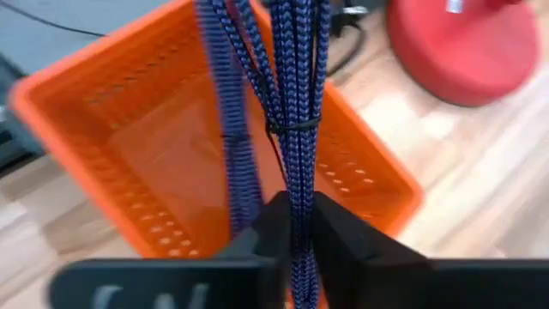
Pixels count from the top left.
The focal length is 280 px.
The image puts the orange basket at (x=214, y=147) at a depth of 18.3cm.
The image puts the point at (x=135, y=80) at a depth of 14.6cm.
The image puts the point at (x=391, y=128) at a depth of 22.7cm.
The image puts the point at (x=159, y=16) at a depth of 12.6cm.
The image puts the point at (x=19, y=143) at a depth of 15.2cm.
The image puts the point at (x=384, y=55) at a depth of 24.2cm.
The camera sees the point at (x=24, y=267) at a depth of 15.3cm.
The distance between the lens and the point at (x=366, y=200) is 16.3cm.
